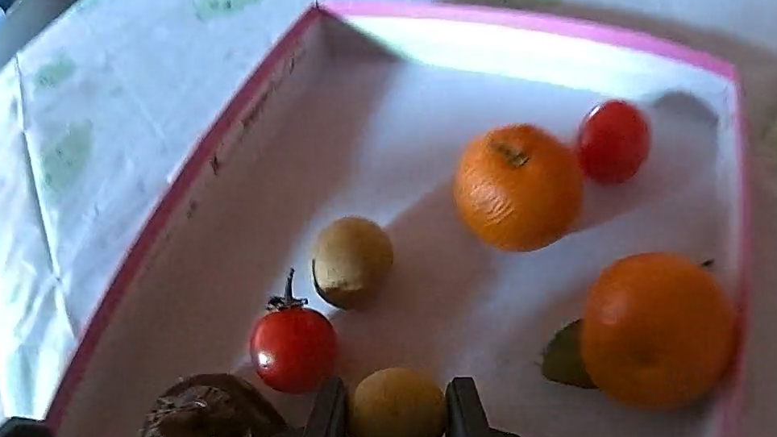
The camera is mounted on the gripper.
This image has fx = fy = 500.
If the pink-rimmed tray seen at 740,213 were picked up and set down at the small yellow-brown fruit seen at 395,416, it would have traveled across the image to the left.
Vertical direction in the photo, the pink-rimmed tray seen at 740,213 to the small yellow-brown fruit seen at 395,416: down.
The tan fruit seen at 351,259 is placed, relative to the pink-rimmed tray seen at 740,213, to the left in this shot.
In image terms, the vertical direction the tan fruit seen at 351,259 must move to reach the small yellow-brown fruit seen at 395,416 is down.
